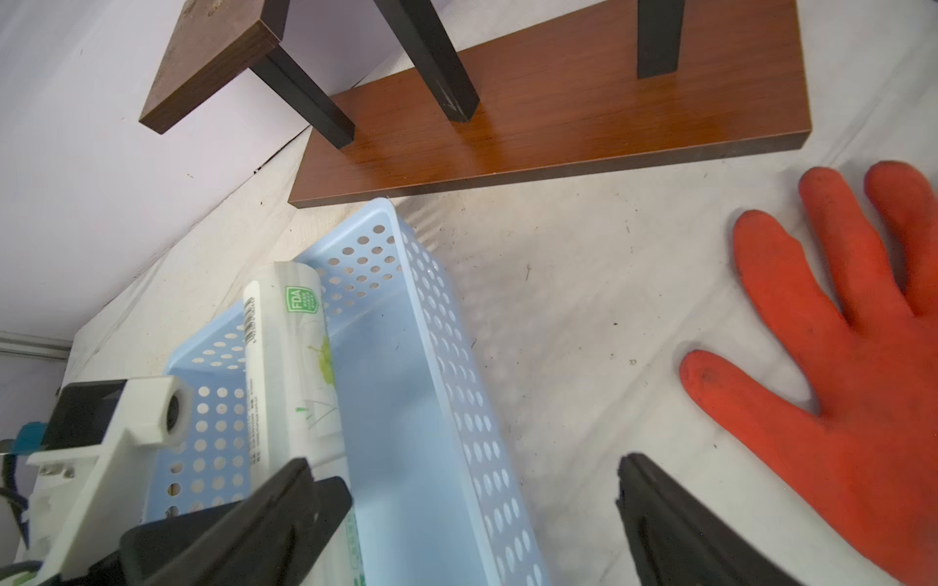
The fingertips would draw level with the white green-printed plastic wrap roll near column 294, row 424 after a forward move of 6.3 centimetres.
The left-right offset of the basket near column 444, row 523 with respect to the end effector is 1.3 centimetres to the left.
In the eye-in-hand camera, the up/down gap between the gripper's aim and the basket near column 444, row 523 is 14.4 centimetres down.
Centering the tool tip on the white green-printed plastic wrap roll near column 294, row 424 calls for a sideways translation of 9.1 centimetres to the left.
